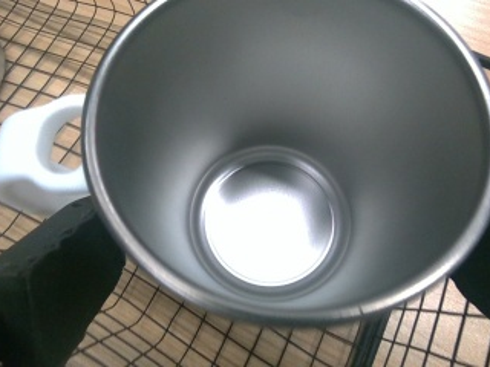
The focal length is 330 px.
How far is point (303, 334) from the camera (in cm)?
15.0
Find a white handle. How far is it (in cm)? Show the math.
Pixel: (31, 182)
Edge pixels: (33, 109), (38, 213)
Size in the image = √((38 - 33)² + (213 - 109)²) = 104 px
Physical size ≈ 2.6 cm
Distance = focal length · physical size / size in the image = 330 · 2.6 / 104 = 8.2 cm
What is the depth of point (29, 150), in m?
0.079
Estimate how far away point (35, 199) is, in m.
0.084
